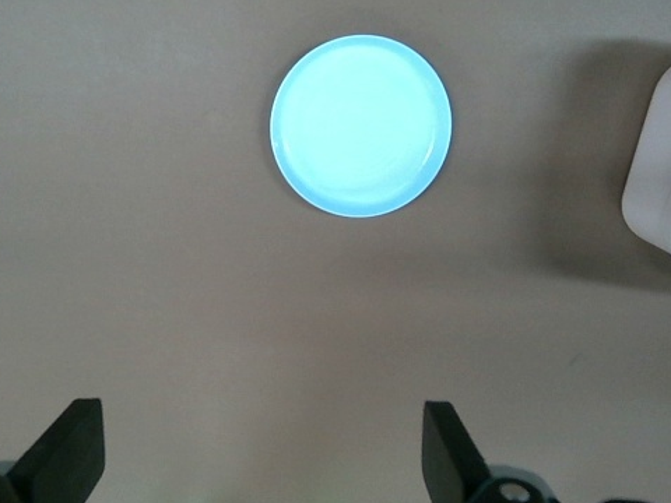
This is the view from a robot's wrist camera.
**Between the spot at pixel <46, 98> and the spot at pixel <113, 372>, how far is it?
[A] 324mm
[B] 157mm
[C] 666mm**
[A]

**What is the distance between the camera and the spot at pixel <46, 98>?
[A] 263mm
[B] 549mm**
[B]

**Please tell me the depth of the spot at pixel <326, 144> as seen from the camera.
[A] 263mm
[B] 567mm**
[B]

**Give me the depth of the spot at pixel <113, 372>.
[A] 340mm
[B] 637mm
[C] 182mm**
[B]

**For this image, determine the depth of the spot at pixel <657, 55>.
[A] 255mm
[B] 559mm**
[B]

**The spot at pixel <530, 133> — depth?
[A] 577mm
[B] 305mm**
[A]

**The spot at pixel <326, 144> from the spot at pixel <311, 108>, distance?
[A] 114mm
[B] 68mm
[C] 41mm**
[C]

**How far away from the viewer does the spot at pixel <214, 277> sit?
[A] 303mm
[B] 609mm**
[B]

